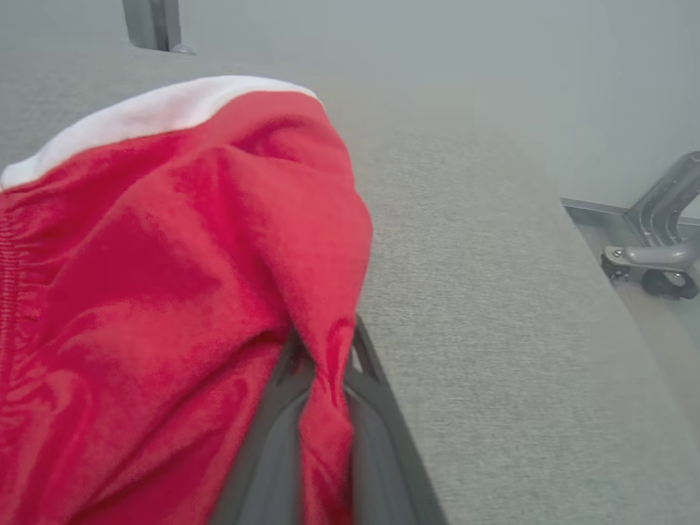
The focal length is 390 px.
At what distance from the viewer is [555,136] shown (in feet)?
2.390

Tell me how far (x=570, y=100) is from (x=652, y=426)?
0.645m

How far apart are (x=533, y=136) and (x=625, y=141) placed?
175mm

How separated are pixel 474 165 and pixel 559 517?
0.224 m

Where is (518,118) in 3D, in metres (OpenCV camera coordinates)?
(0.283, -0.244, 0.697)

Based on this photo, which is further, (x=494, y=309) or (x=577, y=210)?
(x=577, y=210)

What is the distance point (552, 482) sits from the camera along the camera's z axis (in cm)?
14.7

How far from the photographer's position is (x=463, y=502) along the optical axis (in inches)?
5.20

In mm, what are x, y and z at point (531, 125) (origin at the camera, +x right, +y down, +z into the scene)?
(311, -235, 708)

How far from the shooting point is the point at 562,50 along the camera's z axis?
0.617 metres

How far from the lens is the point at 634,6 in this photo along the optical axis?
1.900ft

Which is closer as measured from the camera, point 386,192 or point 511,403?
point 511,403

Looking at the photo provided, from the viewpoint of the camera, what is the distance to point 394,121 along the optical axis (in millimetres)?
306

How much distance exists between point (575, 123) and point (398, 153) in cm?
59.1

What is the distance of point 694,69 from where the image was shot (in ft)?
2.140

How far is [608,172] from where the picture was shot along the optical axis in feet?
2.615

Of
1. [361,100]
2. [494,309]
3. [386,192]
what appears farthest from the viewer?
[361,100]

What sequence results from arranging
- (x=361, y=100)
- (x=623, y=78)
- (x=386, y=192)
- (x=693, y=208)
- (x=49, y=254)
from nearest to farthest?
(x=49, y=254) < (x=386, y=192) < (x=361, y=100) < (x=623, y=78) < (x=693, y=208)

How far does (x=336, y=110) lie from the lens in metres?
0.293

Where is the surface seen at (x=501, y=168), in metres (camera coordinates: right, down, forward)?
(0.112, -0.070, 0.305)

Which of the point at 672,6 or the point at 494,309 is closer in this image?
the point at 494,309

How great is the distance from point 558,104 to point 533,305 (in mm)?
606

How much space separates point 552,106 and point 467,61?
0.176m
